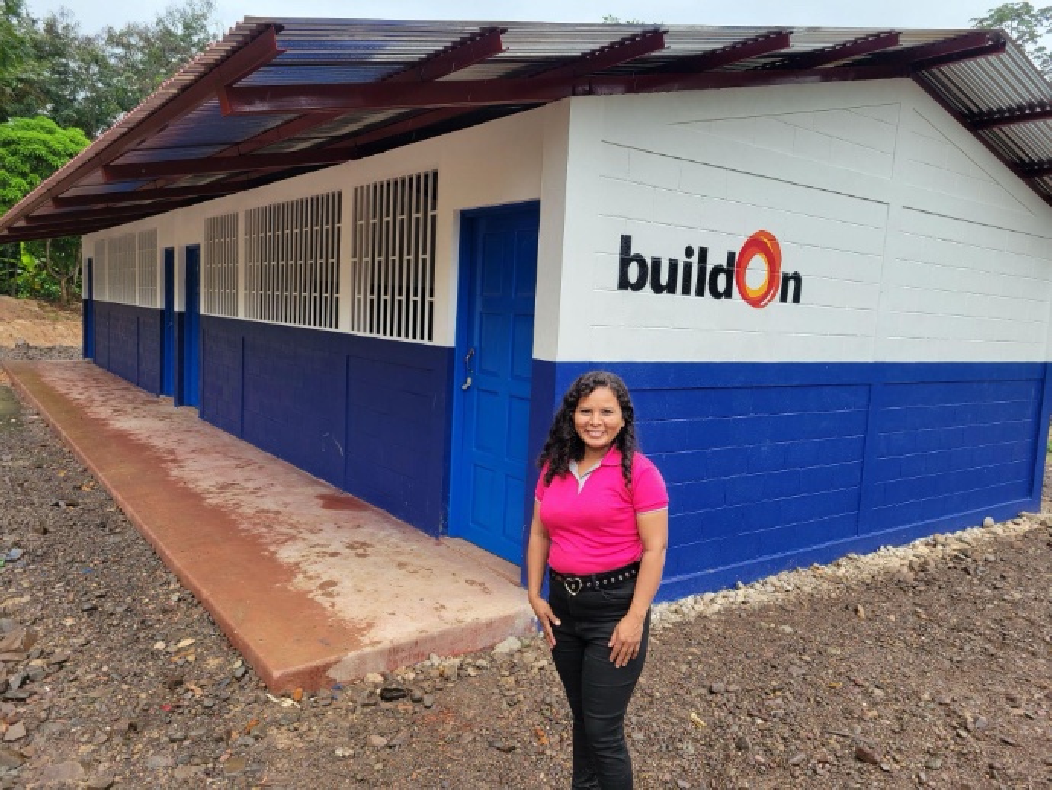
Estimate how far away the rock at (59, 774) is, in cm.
299.8
